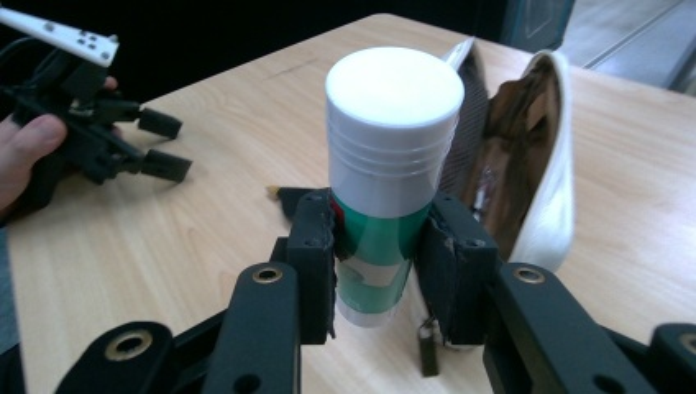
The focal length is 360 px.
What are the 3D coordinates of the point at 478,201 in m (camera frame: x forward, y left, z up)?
(0.273, -0.101, -0.003)

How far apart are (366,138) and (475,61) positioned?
235 mm

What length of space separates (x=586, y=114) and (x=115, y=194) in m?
0.477

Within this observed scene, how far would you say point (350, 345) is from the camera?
0.708ft

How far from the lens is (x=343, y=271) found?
0.322 feet

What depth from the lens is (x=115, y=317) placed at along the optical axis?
24.4cm

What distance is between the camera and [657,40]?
185.4 centimetres

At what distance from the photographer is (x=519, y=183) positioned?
0.259 metres

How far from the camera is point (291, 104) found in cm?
43.3

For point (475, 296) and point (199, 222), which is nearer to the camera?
point (475, 296)

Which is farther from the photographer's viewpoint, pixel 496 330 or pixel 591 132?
pixel 591 132

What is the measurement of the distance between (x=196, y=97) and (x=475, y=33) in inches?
49.19

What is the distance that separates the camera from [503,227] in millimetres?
250

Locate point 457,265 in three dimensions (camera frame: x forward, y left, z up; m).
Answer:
(0.074, -0.023, -0.014)

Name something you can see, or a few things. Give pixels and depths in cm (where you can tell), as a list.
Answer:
- white cap (393,148): 6.5 cm
- open white pouch (542,164)

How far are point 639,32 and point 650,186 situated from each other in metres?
2.305

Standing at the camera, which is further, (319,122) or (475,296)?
(319,122)

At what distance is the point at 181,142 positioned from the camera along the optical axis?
39.4 cm
